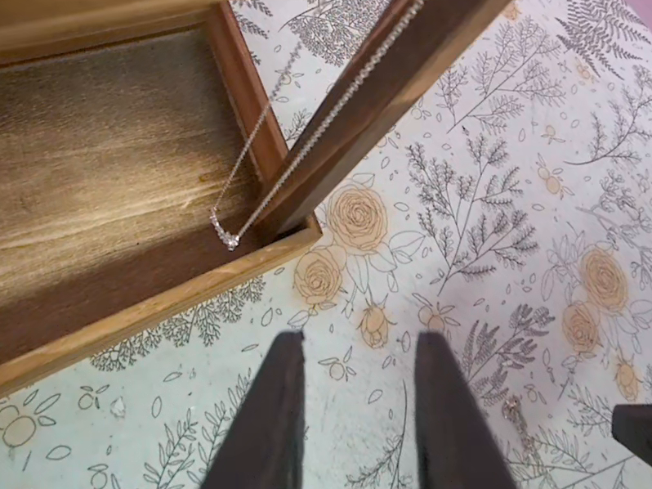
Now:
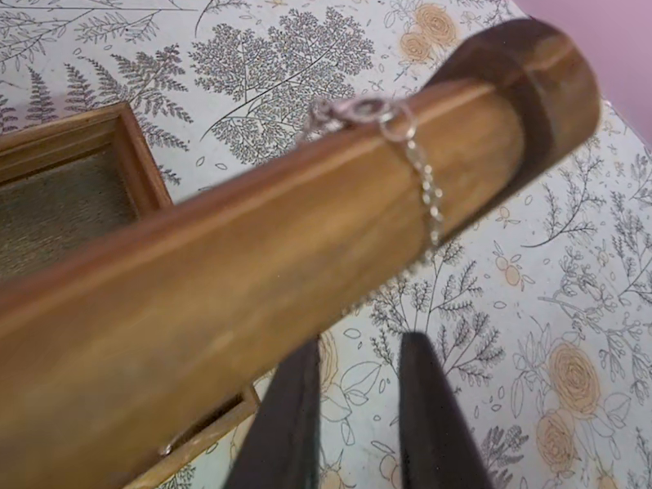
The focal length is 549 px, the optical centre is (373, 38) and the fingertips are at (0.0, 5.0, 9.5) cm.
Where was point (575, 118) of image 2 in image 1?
out of view
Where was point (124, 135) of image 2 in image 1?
[219, 16]
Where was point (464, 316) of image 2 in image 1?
[504, 211]
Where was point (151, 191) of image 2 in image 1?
[240, 62]
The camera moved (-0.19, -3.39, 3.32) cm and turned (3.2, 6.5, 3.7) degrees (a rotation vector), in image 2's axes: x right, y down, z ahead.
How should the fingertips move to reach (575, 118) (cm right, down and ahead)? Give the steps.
Match in image 1: out of view, so can't triangulate
Depth by eye: about 7.5 cm
Right of the camera = (x - centre x) * depth / focal length = (575 - 373) * 7.5 / 549 = 2.8 cm
Down from the camera = (y - centre y) * depth / focal length = (118 - 38) * 7.5 / 549 = 1.1 cm
From the fingertips = (right, down, depth) - fingertips = (2.8, 1.1, 7.5) - (0.0, 5.0, 9.5) = (2.8, -3.9, -2.0) cm
Between the fingers? no
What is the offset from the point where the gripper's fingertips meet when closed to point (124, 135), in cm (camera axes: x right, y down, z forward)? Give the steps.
Match in image 1: (219, 16)
Lens distortion: small, but non-square pixels can throw off triangulation
Depth by eye: about 26.9 cm
Right of the camera: about -12.2 cm
Down from the camera: about 4.4 cm
From the fingertips = (right, down, depth) - fingertips = (-12.2, 4.4, 26.9) - (0.0, 5.0, 9.5) = (-12.2, -0.6, 17.4) cm
Between the fingers? no
